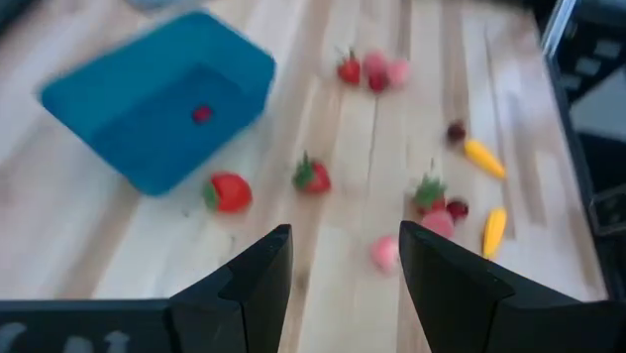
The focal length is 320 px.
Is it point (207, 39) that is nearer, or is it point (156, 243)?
point (156, 243)

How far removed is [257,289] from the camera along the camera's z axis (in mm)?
65

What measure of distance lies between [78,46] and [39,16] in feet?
0.231

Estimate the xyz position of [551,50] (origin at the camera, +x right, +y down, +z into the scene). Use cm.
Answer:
(40.2, -21.3, 53.5)

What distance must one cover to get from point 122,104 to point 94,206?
11.6 centimetres

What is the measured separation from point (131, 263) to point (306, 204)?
169 millimetres

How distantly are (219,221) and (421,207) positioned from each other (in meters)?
0.210

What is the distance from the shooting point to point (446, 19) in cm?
53.8

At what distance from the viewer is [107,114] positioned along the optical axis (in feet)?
1.112

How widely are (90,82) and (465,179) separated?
1.355 ft

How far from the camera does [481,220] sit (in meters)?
0.360

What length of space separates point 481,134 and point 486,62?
150mm

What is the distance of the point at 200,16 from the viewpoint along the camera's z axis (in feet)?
1.156

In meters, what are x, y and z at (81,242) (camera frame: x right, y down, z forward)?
(-0.205, 0.058, 0.282)

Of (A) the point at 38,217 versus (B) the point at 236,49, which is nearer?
(A) the point at 38,217

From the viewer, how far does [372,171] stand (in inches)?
14.50

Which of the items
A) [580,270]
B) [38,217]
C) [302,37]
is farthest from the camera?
[302,37]

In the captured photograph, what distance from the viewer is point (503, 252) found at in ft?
1.131

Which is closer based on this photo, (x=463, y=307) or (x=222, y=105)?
(x=463, y=307)

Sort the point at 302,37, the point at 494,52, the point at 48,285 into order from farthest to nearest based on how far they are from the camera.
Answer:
the point at 494,52 > the point at 302,37 > the point at 48,285

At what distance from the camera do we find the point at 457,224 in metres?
0.352

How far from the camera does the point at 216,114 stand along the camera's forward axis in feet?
1.212

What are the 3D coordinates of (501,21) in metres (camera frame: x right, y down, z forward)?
(0.333, -0.273, 0.562)
